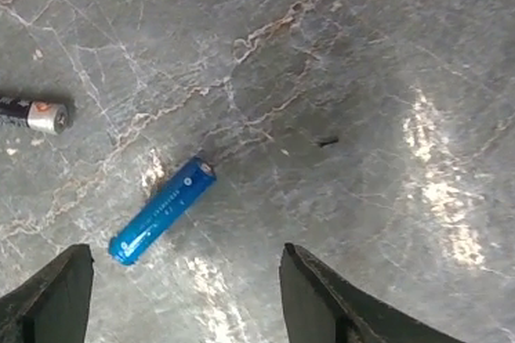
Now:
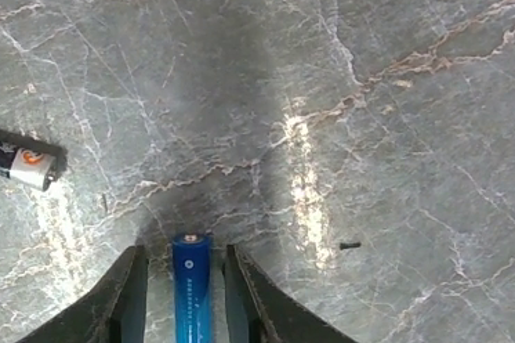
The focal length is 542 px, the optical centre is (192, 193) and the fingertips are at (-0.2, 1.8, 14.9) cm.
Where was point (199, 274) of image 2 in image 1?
[198, 187]
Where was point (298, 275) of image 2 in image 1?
[287, 178]
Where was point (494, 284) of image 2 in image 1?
[484, 158]
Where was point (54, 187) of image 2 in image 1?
[69, 131]
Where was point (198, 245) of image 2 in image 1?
[191, 165]
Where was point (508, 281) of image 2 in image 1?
[498, 153]
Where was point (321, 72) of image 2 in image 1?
out of view
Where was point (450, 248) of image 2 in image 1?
[429, 128]
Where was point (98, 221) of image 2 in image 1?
[108, 156]
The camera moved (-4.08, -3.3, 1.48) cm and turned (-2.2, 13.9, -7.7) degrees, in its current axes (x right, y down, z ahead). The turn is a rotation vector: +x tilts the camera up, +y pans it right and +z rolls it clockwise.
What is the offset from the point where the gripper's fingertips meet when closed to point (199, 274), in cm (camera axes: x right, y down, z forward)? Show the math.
Match in image 1: (198, 187)
Lens distortion: small
Corrected for the turn = (198, 187) rotated by (2.2, -13.9, 7.7) degrees = (67, 158)
Shift in x = 67 - 199 = -132 px
Pixels from centre = 67 - 192 = -125 px
Depth = (focal length × move right - pixels from centre × move ahead) / shift = (542 × (-4.08) - (-125) × 1.48) / (-132) = (-2211.36 - (-185)) / (-132) = -2026.36 / (-132) = 15.4 cm
Right of the camera = (x - centre x) × depth / focal length = (199 - 192) × 15.4 / 542 = 0.2 cm
Down from the camera = (y - centre y) × depth / focal length = (274 - 193) × 15.4 / 542 = 2.3 cm
Offset = (right, down, depth) - fingertips = (0.2, 2.3, 15.4) - (-0.2, 1.8, 14.9) = (0.4, 0.5, 0.5) cm
Between the fingers? yes
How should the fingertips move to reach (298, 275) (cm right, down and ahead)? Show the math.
Match in image 1: (287, 178)
Lens distortion: small
Corrected for the turn = (287, 178) rotated by (2.2, -13.9, 7.7) degrees = (157, 161)
Shift in x = 157 - 298 = -141 px
Pixels from centre = 157 - 192 = -35 px
Depth = (focal length × move right - pixels from centre × move ahead) / shift = (542 × (-4.08) - (-35) × 1.48) / (-141) = (-2211.36 - (-51.8)) / (-141) = -2159.56 / (-141) = 15.3 cm
Right of the camera = (x - centre x) × depth / focal length = (298 - 192) × 15.3 / 542 = 3.0 cm
Down from the camera = (y - centre y) × depth / focal length = (275 - 193) × 15.3 / 542 = 2.3 cm
Offset = (right, down, depth) - fingertips = (3.0, 2.3, 15.3) - (-0.2, 1.8, 14.9) = (3.2, 0.5, 0.4) cm
Between the fingers? maybe
